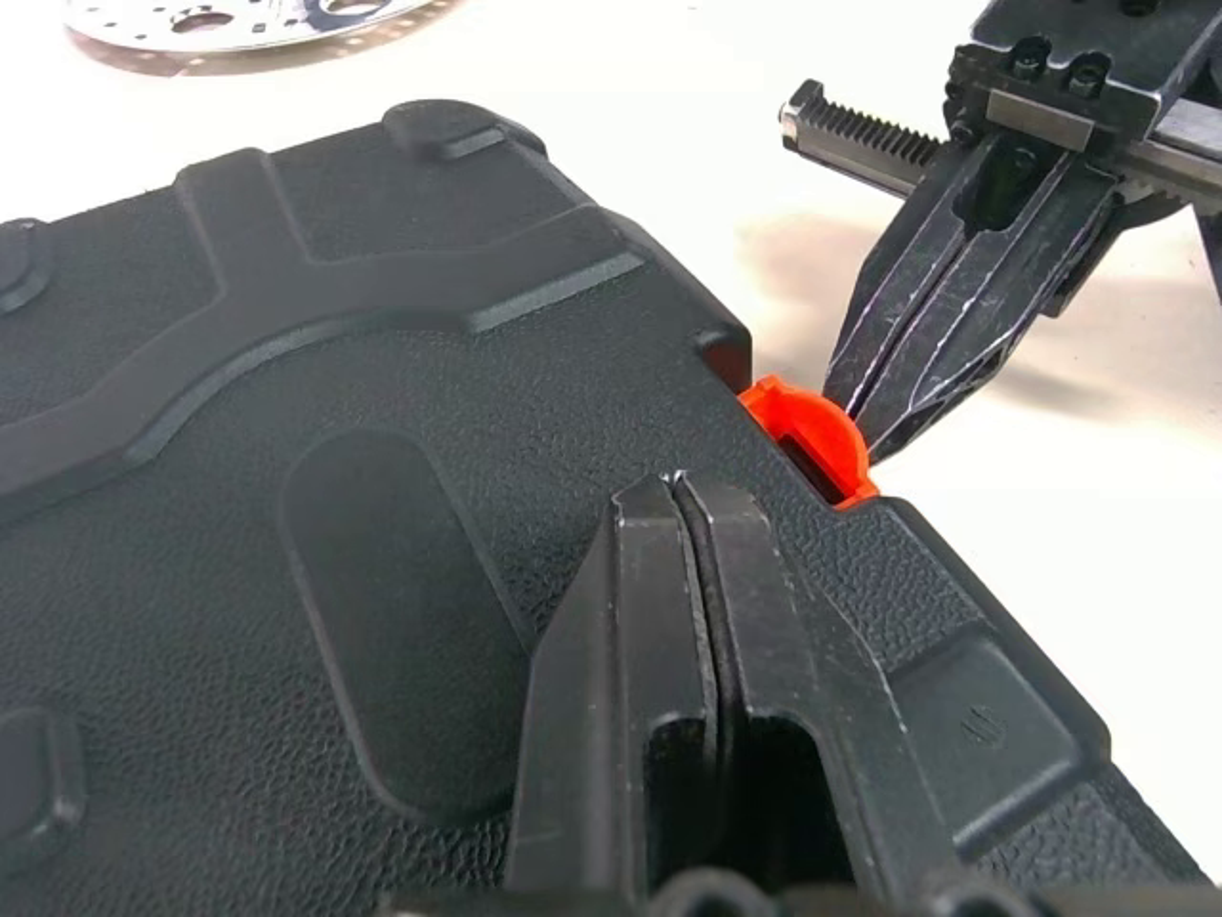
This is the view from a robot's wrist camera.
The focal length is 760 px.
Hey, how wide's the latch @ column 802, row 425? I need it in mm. 11 mm
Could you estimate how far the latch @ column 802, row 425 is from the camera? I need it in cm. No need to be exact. 12 cm
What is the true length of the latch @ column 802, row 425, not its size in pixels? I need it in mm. 25 mm
